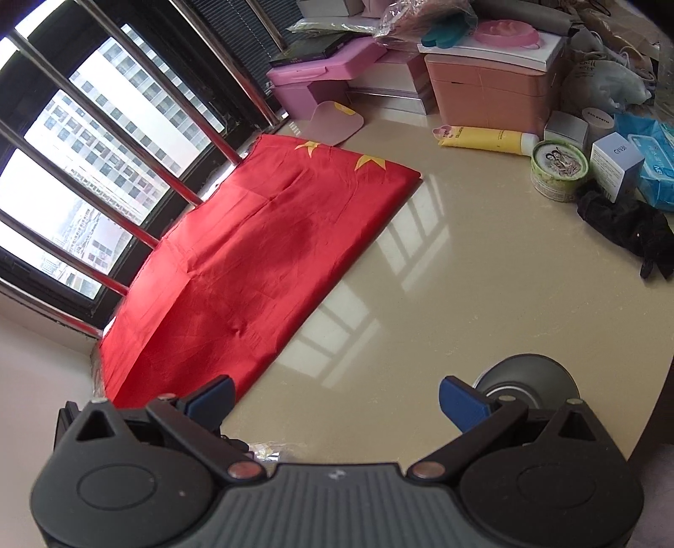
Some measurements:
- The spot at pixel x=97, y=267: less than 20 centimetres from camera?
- no
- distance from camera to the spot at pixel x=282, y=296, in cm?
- 42.6 centimetres from the camera.
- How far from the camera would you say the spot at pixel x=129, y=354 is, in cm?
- The spot at pixel x=129, y=354 sits about 46.6 centimetres away.
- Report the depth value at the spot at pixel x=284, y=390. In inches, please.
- Somewhere near 14.6 inches.
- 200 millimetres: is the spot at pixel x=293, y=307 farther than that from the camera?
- yes
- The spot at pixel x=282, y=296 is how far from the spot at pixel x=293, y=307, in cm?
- I'd say 3.4 centimetres.
